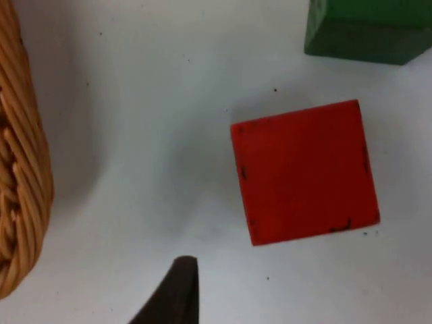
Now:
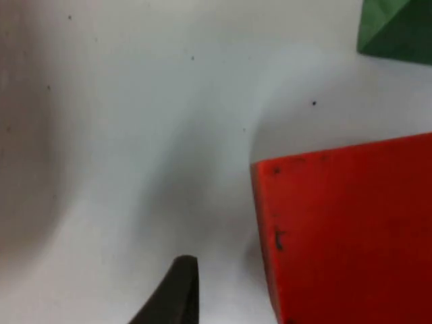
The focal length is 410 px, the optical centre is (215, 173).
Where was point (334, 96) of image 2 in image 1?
[289, 84]
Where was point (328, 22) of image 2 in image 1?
[283, 32]
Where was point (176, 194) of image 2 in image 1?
[179, 156]
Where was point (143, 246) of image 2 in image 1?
[157, 194]
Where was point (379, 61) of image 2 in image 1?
[320, 58]
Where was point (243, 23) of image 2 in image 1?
[223, 34]
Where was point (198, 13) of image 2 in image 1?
[191, 28]
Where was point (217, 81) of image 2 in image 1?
[206, 76]
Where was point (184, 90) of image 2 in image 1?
[183, 83]
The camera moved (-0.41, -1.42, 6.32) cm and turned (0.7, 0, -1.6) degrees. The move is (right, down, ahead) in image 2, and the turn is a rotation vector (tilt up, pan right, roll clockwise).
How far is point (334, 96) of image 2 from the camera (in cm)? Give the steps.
In image 1: (289, 84)
Lens distortion: small
Without the rotation = (289, 84) rotated by (-0.7, 0, 1.6) degrees = (291, 91)
Parallax in x = 291 - 334 = -43 px
Pixels from centre = 291 - 215 = 76 px
Depth = (focal length * move right - pixels from centre * move ahead) / parallax = (410 * (-0.41) - 76 * 6.32) / (-43) = (-168.1 - 480.32) / (-43) = -648.42 / (-43) = 15.1 cm
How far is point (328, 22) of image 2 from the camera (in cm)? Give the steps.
In image 1: (283, 32)
Lens distortion: small
Without the rotation = (283, 32) rotated by (-0.7, 0, 1.6) degrees = (287, 40)
Parallax in x = 287 - 328 = -41 px
Pixels from centre = 287 - 215 = 72 px
Depth = (focal length * move right - pixels from centre * move ahead) / parallax = (410 * (-0.41) - 72 * 6.32) / (-41) = (-168.1 - 455.04) / (-41) = -623.14 / (-41) = 15.2 cm
